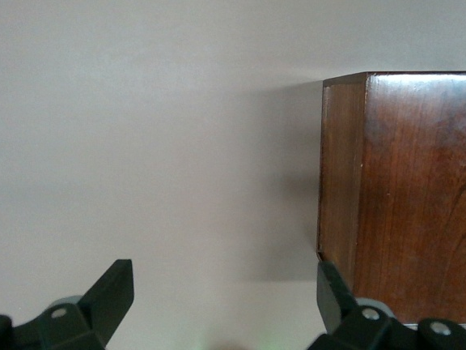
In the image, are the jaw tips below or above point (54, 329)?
above

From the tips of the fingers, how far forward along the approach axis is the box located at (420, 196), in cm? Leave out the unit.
24

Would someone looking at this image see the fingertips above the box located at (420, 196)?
no

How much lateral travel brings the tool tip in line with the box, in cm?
24 to the right

